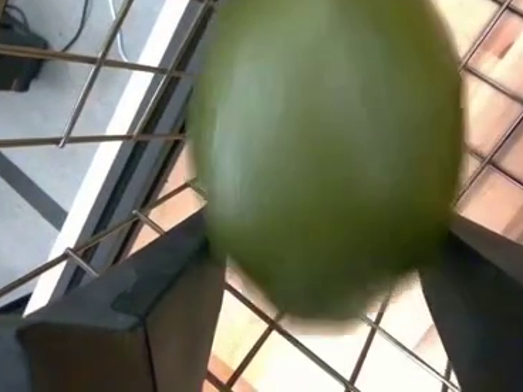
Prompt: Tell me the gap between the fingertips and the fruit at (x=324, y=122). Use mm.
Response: 49 mm

